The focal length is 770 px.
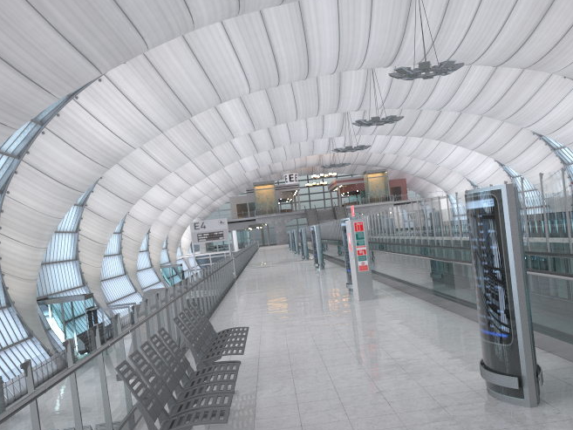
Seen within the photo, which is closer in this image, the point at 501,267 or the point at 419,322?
the point at 501,267

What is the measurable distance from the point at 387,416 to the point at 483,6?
4067 centimetres

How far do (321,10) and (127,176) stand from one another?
27.0 m

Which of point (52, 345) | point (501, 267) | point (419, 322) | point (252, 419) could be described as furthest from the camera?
point (52, 345)

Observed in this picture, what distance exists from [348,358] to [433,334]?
172 cm

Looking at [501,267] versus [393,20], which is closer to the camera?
[501,267]

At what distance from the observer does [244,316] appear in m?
16.8

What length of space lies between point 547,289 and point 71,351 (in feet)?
17.8

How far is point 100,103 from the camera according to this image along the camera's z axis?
4344 cm

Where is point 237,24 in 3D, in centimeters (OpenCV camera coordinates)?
(-260, -1022, 4214)

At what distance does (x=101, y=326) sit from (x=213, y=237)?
25.6 m

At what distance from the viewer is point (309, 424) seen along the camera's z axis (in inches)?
264

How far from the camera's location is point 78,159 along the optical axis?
45.8m

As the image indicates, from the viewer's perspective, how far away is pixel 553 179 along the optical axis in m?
12.2

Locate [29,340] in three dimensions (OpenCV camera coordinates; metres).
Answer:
(-15.25, 7.48, 46.92)

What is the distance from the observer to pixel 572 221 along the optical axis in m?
11.6

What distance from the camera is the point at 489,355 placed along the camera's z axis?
6.78 m

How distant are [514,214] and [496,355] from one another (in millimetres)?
1273

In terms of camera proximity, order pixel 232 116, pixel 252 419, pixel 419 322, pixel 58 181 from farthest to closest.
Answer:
pixel 232 116 > pixel 58 181 > pixel 419 322 > pixel 252 419

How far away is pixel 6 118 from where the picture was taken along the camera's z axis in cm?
2997

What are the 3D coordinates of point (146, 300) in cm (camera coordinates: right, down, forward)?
(-173, 106, 970)

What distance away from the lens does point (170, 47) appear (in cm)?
4218
